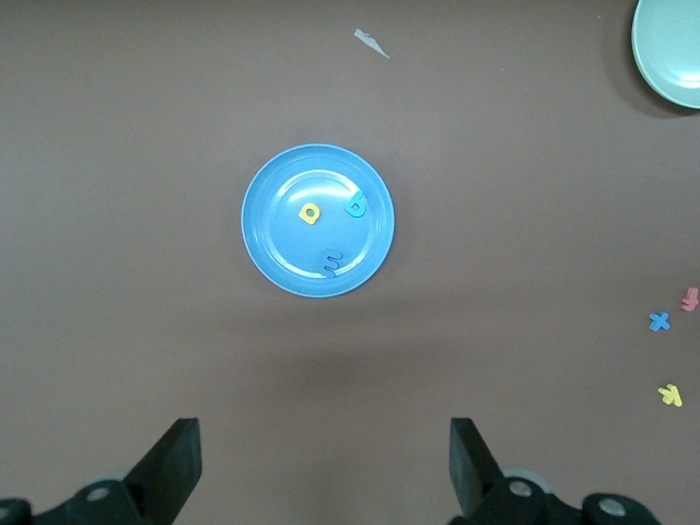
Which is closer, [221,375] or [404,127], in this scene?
[404,127]

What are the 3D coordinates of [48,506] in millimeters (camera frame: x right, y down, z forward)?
(-445, 350, 616)

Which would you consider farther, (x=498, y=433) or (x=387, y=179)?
(x=498, y=433)

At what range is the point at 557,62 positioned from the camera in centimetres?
54.8

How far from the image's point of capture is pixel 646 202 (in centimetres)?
57.1

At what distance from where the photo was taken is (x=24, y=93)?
54.8 centimetres

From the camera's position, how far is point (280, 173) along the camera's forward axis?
555mm

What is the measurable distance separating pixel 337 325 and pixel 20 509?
1.622 feet

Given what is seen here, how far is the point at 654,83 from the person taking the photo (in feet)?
1.76

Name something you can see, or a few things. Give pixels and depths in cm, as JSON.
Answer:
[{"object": "blue plate", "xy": [271, 255], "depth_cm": 56.4}]

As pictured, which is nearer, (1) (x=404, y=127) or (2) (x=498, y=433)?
(1) (x=404, y=127)

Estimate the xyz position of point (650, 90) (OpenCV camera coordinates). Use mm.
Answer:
(392, -234, 554)

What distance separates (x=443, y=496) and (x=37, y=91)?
2.586 ft

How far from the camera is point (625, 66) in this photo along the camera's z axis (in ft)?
1.80

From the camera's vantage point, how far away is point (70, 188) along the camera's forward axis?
0.56m

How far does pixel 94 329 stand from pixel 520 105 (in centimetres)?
65.4

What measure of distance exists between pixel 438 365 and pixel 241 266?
0.31 meters

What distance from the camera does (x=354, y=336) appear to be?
590 millimetres
